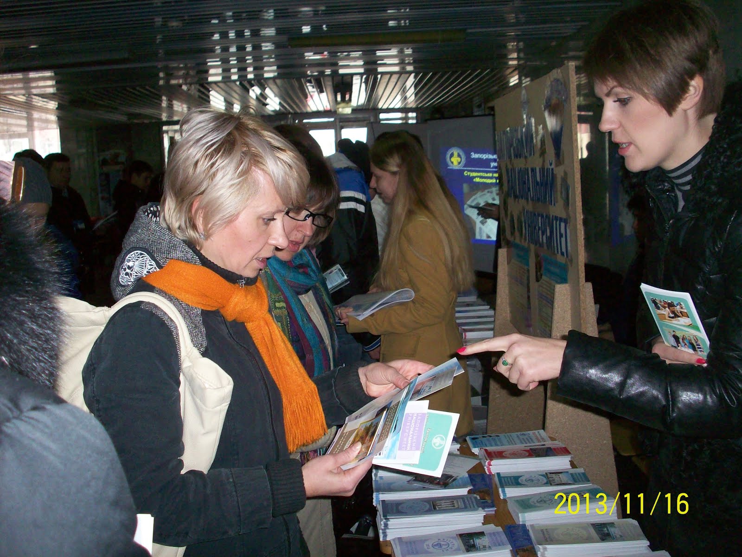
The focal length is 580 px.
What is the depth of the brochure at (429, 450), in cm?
124.7
